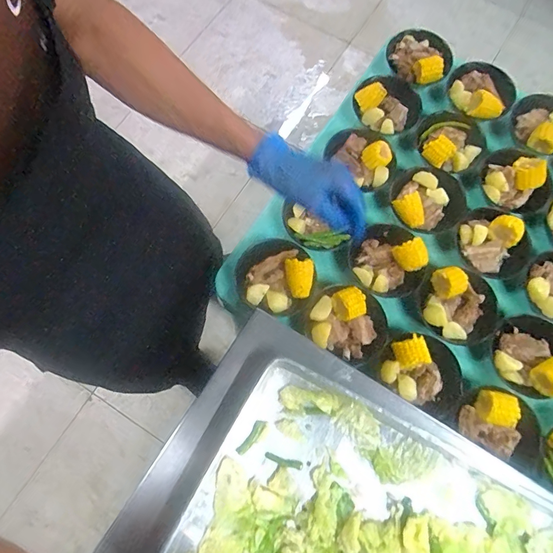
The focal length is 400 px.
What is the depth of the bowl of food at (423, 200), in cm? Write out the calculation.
Endpoints: (390, 200), (466, 200)
Physical span ≈ 14.6 cm
Span in the image = 466 - 390 = 76 px
Distance from the camera = focal length × physical span / span in the image = 400 × 14.6 / 76 = 76.8 cm
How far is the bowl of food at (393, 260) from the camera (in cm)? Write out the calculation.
Endpoints: (348, 260), (428, 260)
Physical span ≈ 14.6 cm
Span in the image = 428 - 348 = 80 px
Distance from the camera = focal length × physical span / span in the image = 400 × 14.6 / 80 = 73.0 cm
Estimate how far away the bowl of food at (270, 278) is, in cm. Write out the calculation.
Endpoints: (235, 276), (316, 276)
Physical span ≈ 14.3 cm
Span in the image = 316 - 235 = 81 px
Distance from the camera = focal length × physical span / span in the image = 400 × 14.3 / 81 = 70.6 cm
